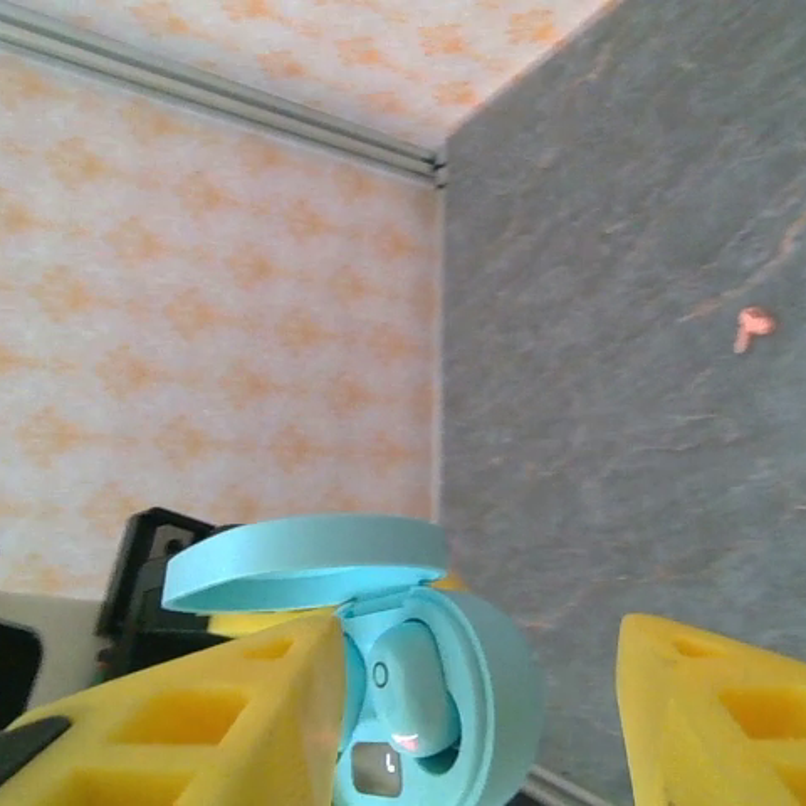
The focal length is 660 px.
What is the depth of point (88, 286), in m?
0.680
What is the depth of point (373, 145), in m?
0.864
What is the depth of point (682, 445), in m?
0.511
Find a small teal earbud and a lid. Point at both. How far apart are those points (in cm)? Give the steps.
Small teal earbud: at (413, 704), depth ≈ 10.6 cm
Lid: at (313, 561), depth ≈ 9.6 cm
Offset in the image plane ≈ 2.9 cm
Depth offset = 10.6 - 9.6 = 1.0 cm
Distance = sqrt(offset in the image plane^2 + depth offset^2) = sqrt(2.9^2 + 1.0^2) = 3.1 cm
